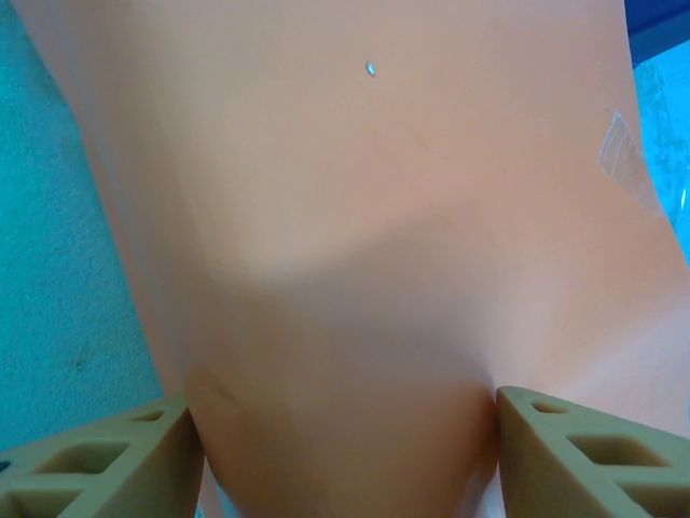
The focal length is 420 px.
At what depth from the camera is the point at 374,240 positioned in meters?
0.075

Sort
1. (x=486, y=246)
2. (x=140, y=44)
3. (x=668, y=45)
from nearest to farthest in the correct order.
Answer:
(x=140, y=44) → (x=486, y=246) → (x=668, y=45)

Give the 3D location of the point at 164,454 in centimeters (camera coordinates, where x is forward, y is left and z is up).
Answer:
(7.5, 3.2, -3.6)

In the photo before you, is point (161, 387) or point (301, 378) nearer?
point (301, 378)

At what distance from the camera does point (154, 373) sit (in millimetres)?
112

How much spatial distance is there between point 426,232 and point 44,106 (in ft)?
0.312

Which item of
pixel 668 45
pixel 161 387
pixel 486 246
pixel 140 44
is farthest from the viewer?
pixel 668 45

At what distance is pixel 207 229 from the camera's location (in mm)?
64

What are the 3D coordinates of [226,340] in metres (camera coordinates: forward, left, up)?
(0.066, 0.018, -0.013)

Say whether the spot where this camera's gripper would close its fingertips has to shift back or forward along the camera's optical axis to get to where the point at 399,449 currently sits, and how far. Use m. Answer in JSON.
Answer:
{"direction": "back", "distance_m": 0.018}

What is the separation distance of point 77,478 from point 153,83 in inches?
2.32

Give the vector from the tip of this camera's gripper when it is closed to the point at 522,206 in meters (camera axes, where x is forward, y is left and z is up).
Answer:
(0.006, -0.042, 0.046)

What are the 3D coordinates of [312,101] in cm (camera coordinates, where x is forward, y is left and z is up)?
(7.2, 0.5, 2.6)

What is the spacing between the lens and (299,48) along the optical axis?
71 mm

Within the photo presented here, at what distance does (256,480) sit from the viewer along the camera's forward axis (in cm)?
7.0

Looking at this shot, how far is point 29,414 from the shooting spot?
0.095 metres

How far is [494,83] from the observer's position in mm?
95

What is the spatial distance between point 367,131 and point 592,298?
83 mm

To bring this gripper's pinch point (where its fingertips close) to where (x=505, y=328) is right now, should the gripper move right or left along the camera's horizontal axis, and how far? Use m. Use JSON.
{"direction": "right", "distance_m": 0.036}

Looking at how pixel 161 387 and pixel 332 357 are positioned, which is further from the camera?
pixel 161 387

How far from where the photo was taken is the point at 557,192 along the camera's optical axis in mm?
109

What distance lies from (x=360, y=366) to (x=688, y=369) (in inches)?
5.13

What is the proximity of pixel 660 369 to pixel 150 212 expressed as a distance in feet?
0.493

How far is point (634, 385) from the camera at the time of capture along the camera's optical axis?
0.123 meters

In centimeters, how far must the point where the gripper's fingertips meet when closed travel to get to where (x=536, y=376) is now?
4.8

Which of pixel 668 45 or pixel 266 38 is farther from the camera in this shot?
pixel 668 45
